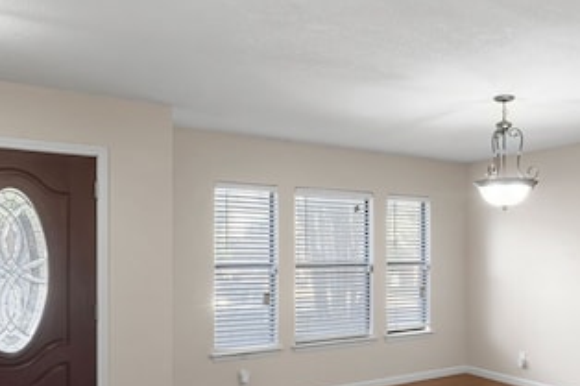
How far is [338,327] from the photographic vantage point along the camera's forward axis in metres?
5.70

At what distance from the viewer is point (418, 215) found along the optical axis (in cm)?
631

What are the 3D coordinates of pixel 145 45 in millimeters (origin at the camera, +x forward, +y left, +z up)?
(3184, 724, 754)

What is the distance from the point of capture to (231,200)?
5.34 metres

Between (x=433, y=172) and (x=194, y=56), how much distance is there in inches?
149

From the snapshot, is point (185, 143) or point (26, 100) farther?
point (185, 143)

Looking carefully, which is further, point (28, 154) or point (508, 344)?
point (508, 344)

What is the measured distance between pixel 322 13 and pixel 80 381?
2917mm

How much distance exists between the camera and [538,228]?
18.1ft

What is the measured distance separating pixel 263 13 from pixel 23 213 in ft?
7.26

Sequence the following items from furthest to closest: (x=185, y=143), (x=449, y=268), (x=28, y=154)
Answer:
(x=449, y=268) → (x=185, y=143) → (x=28, y=154)

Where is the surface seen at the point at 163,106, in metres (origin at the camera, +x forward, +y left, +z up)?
(4.36, 0.88, 0.61)

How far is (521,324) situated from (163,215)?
3877 mm

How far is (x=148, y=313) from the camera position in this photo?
4150 millimetres

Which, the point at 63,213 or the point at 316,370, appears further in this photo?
the point at 316,370

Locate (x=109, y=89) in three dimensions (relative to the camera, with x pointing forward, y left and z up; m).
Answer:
(4.02, 1.15, 0.66)

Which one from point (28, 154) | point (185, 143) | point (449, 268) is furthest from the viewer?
point (449, 268)

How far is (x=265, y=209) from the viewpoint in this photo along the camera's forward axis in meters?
5.48

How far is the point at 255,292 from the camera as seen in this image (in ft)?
17.5

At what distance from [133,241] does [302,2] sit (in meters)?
2.31

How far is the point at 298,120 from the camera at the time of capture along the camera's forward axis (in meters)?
4.72

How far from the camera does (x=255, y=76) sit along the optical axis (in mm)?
3603

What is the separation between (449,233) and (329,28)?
13.8ft
